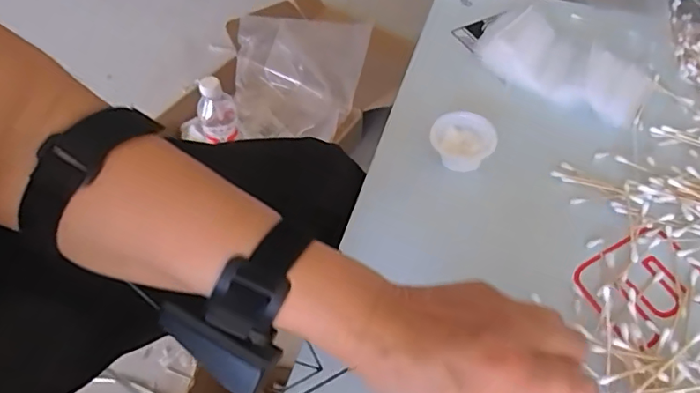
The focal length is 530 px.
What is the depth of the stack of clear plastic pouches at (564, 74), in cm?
51.7
